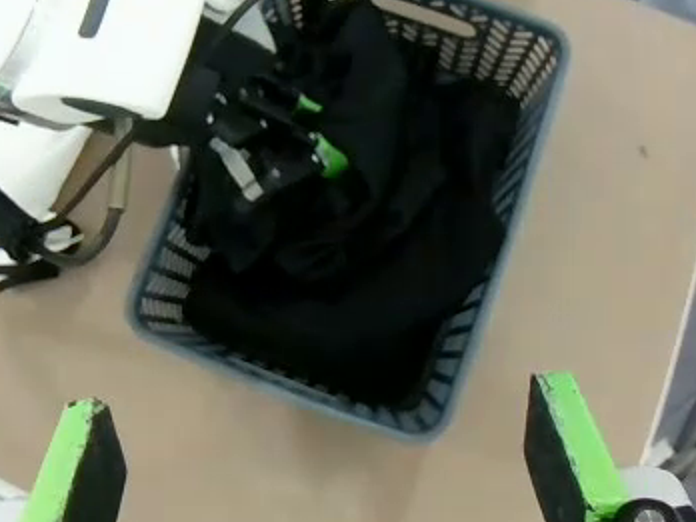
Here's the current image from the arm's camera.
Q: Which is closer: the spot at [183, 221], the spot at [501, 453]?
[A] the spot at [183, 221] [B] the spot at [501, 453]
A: [A]
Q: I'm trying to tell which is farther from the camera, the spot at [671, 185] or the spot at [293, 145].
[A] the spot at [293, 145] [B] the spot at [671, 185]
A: [B]
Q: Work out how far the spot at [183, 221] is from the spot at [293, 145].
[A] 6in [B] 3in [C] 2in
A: [A]
